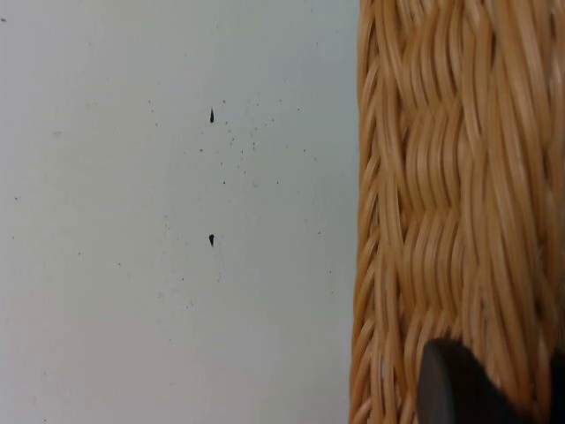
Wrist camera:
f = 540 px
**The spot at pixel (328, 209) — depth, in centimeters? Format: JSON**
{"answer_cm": 27.1}

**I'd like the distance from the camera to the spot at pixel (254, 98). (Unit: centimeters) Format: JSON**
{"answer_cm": 25.6}

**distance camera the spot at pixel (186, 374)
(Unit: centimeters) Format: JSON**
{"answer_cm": 23.5}

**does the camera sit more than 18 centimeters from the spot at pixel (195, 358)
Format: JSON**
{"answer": true}

